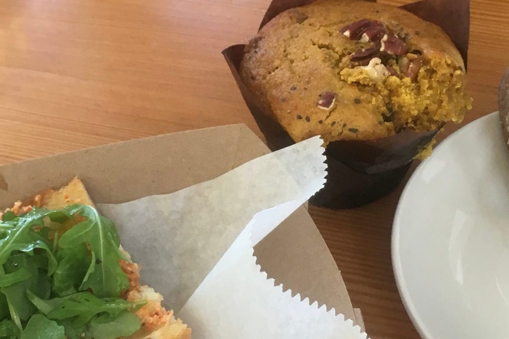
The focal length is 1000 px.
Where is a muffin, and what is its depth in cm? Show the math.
Location: (355, 71)
Edge pixels: (242, 61), (464, 82)
Size in the image = sqrt((464 - 242)^2 + (82 - 61)^2) = 223 px
Physical size ≈ 8.2 cm
Distance from the camera = focal length * physical size / size in the image = 1000 * 8.2 / 223 = 36.8 cm
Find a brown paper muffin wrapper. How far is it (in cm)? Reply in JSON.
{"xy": [353, 156], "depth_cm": 34.8}
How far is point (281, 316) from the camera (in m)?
0.310
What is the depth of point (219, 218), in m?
0.340
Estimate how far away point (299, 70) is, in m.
0.366
